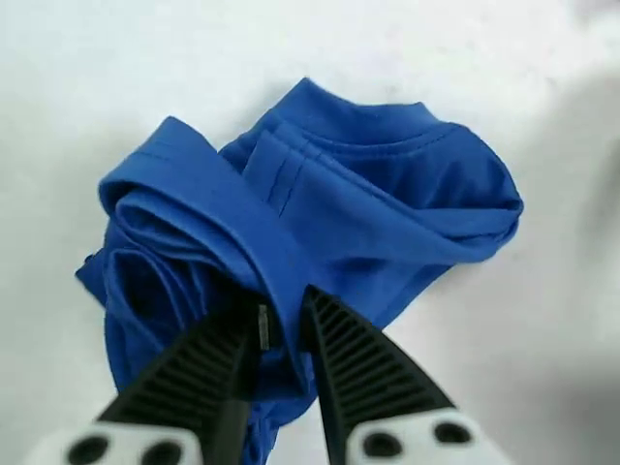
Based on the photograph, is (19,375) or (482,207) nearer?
(482,207)

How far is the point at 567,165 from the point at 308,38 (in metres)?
0.130

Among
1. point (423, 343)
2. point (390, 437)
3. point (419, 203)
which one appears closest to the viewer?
point (390, 437)

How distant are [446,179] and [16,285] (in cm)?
21.7

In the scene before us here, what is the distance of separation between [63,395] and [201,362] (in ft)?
0.634

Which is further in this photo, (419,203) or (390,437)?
(419,203)

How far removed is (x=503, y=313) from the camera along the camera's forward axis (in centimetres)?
21.8

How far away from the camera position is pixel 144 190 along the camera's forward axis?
115 mm

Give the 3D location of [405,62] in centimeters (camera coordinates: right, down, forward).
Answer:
(4.2, -7.5, 19.2)

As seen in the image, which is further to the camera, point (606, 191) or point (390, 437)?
point (606, 191)

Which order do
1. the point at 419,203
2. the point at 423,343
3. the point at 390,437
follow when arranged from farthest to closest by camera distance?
the point at 423,343 → the point at 419,203 → the point at 390,437

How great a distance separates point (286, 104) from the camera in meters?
0.176

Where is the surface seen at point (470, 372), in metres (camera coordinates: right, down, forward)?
(0.083, 0.072, 0.227)

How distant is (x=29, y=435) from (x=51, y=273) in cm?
10.3

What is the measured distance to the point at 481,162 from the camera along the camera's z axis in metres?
0.177

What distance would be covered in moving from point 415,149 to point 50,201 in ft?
0.571

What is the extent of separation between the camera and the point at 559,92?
0.630 ft

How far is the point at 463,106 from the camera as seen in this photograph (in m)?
0.195

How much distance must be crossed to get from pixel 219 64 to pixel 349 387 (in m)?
0.159

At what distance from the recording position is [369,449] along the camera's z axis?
7.3 cm

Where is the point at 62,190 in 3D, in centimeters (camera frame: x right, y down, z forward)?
(-12.0, -2.1, 21.3)

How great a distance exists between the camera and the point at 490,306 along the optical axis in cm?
21.8

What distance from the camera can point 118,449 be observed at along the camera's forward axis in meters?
0.070
